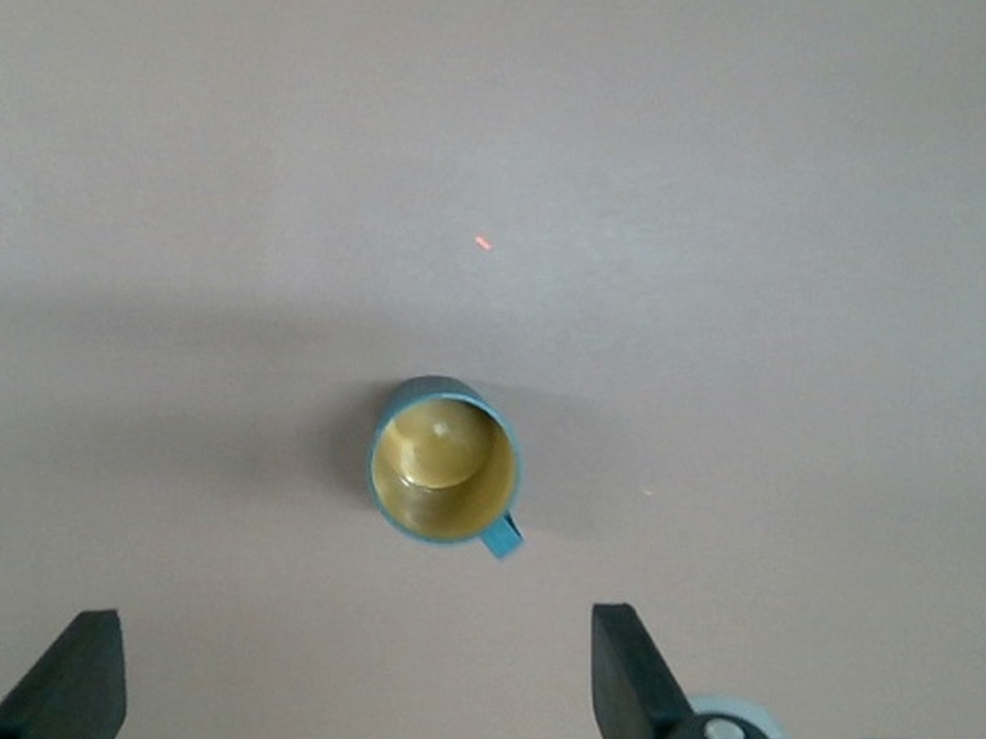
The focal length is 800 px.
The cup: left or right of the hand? right
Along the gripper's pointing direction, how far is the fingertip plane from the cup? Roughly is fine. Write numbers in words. fourteen inches
